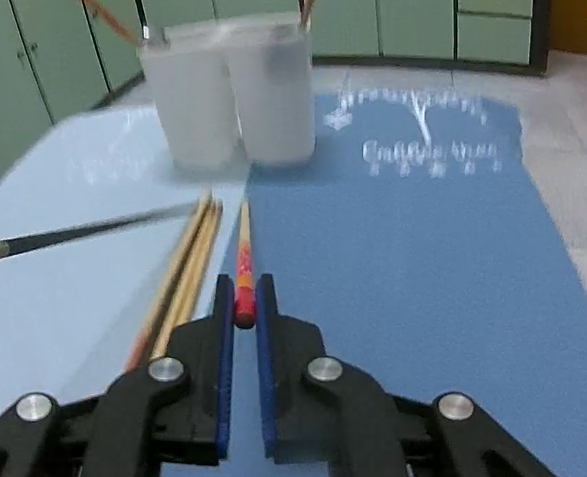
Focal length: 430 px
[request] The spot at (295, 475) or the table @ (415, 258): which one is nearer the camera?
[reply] The spot at (295, 475)
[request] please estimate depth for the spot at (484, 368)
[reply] 21.3 cm
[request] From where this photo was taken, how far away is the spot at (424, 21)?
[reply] 168.3 cm
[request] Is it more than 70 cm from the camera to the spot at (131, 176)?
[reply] No
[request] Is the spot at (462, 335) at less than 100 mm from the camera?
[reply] No
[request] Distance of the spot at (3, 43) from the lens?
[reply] 121.0 cm
